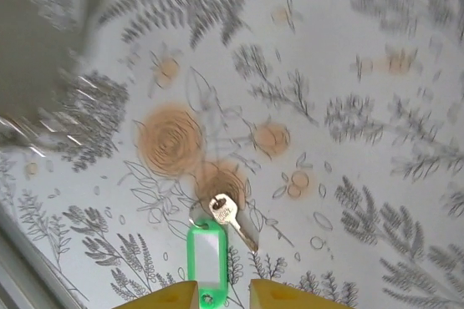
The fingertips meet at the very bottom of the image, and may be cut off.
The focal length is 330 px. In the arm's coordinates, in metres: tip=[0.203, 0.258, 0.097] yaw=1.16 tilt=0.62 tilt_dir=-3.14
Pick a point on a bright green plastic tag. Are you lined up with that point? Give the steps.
Bright green plastic tag: pixel (207, 260)
Going straight down, the gripper lands at: (265, 257)
Offset right in the picture ≈ -0.030 m
Offset up in the picture ≈ -0.001 m
Picture right, in the arm's axes = (cos(yaw), sin(yaw)) = (cos(1.16), sin(1.16)) = (0.399, 0.917)
Picture up, in the arm's axes = (-sin(yaw), cos(yaw)) = (-0.917, 0.399)
Move = offset right × picture right + offset up × picture up = -0.030 × (0.399, 0.917) + (-0.001) × (-0.917, 0.399) = (-0.011, -0.028) m
New position = tip + move = (0.203, 0.258) + (-0.011, -0.028) = (0.192, 0.230) m
Distance to move = √((-0.011)² + (-0.028)²) = 0.030 m
Lined up (within 0.02 m)? 0.030 ≥ 0.02, so no
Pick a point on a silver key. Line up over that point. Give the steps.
Silver key: pixel (231, 214)
Going straight down, the gripper lands at: (265, 257)
Offset right in the picture ≈ -0.017 m
Offset up in the picture ≈ 0.023 m
Picture right, in the arm's axes = (cos(yaw), sin(yaw)) = (cos(1.16), sin(1.16)) = (0.399, 0.917)
Picture up, in the arm's axes = (-sin(yaw), cos(yaw)) = (-0.917, 0.399)
Move = offset right × picture right + offset up × picture up = -0.017 × (0.399, 0.917) + 0.023 × (-0.917, 0.399) = (-0.028, -0.006) m
New position = tip + move = (0.203, 0.258) + (-0.028, -0.006) = (0.175, 0.252) m
Distance to move = √((-0.028)² + (-0.006)²) = 0.029 m
Lined up already (within 0.02 m)? 0.029 ≥ 0.02, so no
